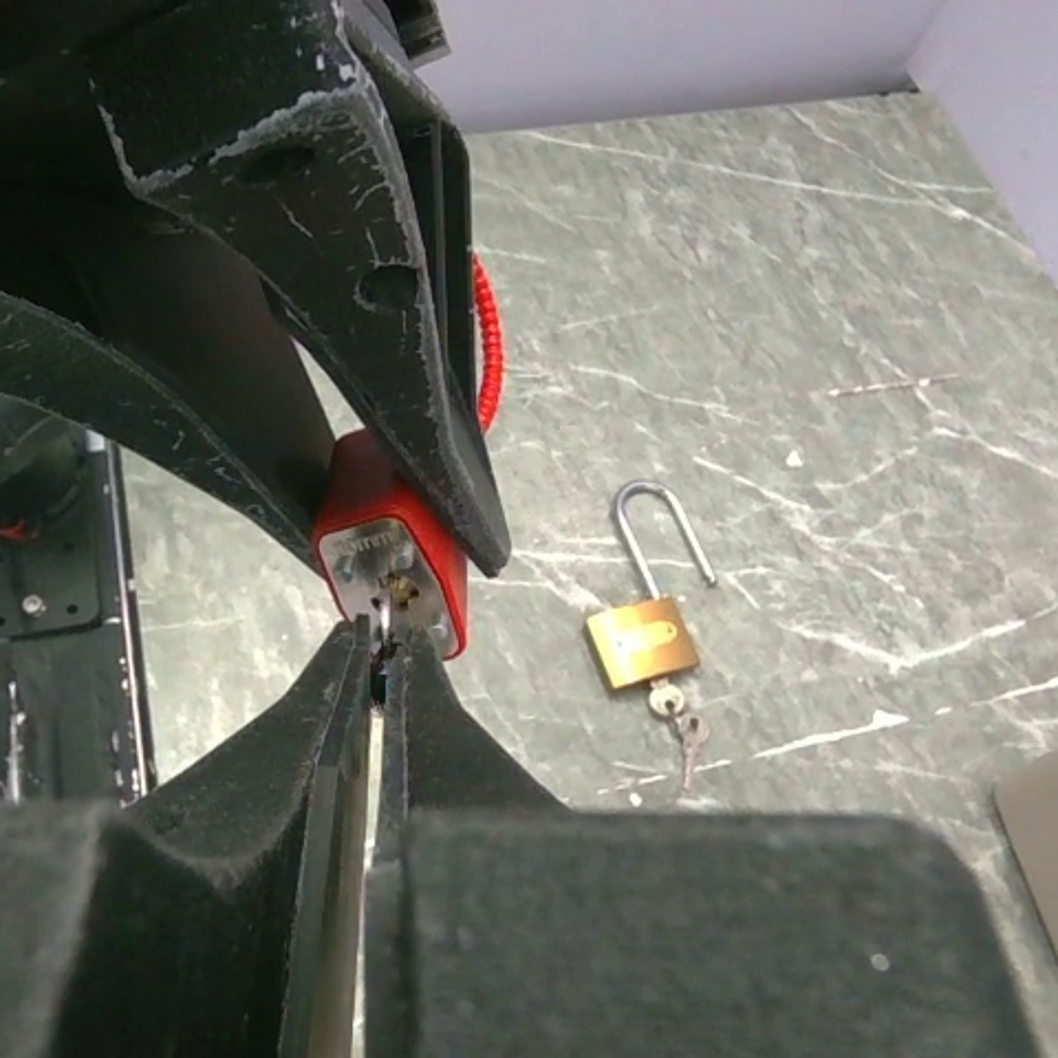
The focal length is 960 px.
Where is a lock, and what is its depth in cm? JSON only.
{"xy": [644, 649], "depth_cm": 55.7}
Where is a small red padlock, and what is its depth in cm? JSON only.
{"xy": [391, 560], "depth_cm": 15.4}
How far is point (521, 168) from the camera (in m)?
0.74
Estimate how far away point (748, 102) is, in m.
0.82
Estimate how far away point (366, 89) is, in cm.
8.4
